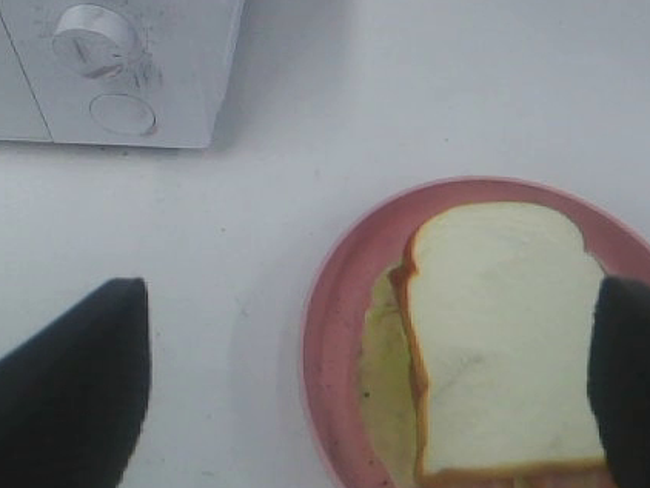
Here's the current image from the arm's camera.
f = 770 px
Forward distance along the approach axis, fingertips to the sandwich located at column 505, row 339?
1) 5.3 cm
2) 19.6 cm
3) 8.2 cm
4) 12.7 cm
2)
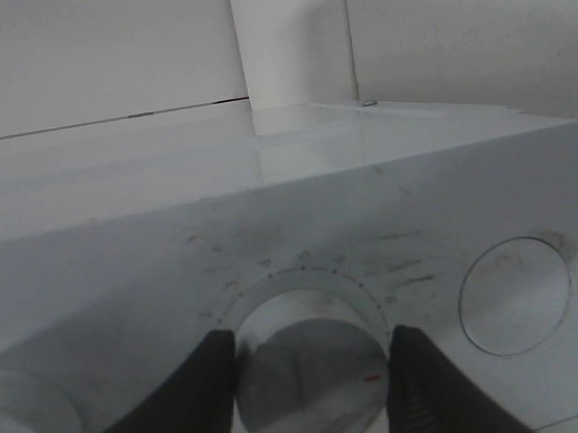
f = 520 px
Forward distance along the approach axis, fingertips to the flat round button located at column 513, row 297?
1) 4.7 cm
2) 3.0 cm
2)
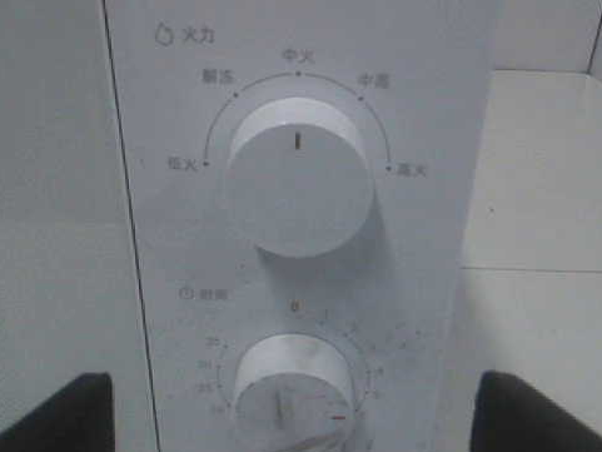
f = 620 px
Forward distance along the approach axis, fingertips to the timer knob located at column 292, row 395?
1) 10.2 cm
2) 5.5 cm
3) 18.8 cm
2)
